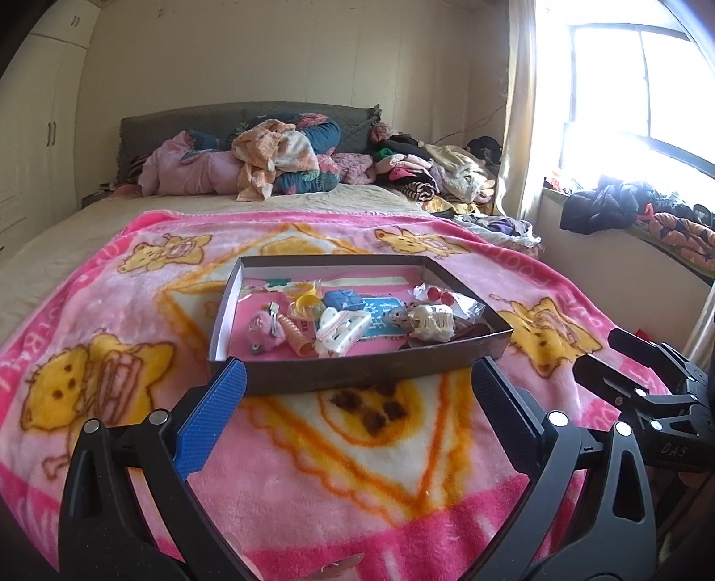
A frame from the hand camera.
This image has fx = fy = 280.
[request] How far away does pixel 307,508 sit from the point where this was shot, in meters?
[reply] Roughly 0.133m.
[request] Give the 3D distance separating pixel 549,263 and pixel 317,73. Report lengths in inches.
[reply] About 91.0in.
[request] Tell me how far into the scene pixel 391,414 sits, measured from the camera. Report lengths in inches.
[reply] About 8.4in from the camera.
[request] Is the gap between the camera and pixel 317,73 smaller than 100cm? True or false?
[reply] false
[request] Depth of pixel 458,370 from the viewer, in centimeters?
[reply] I'd say 26.2cm.
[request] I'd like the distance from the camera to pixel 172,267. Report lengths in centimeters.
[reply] Roughly 40.5cm.
